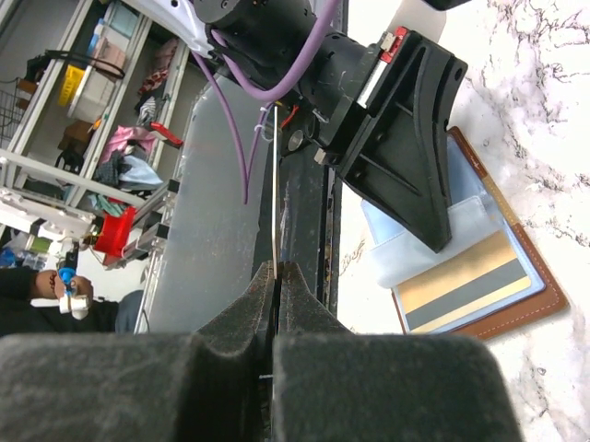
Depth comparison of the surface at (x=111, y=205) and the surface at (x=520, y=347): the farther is the surface at (x=111, y=205).
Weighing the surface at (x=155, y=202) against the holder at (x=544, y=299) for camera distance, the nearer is the holder at (x=544, y=299).
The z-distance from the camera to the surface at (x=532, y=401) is 0.2 m.
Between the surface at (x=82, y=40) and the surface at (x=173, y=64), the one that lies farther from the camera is the surface at (x=173, y=64).
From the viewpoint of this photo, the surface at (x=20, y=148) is 1.7 m away.
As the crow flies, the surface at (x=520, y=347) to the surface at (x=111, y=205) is 2.2 m.
